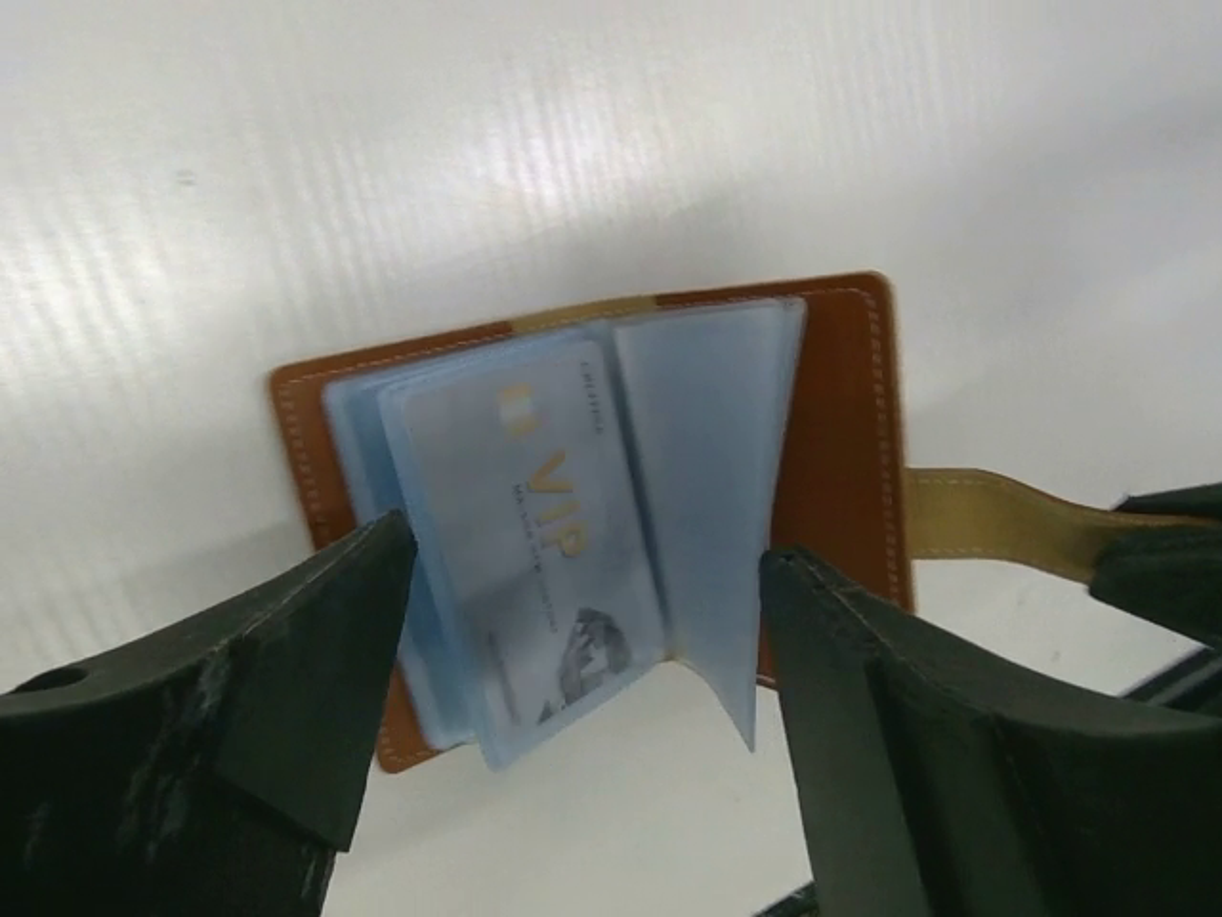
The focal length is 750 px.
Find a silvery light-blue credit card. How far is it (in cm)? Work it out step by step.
Pixel: (510, 463)
Opposite edges: (486, 362), (580, 713)
Apparent size = √((580 - 486)² + (713 - 362)²) = 363 px
Actual size ≈ 9.2 cm
Depth = focal length × actual size / apparent size = 750 × 9.2 / 363 = 19.0 cm
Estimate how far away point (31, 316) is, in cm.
14.7
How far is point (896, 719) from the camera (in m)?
0.09
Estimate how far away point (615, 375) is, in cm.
18.3
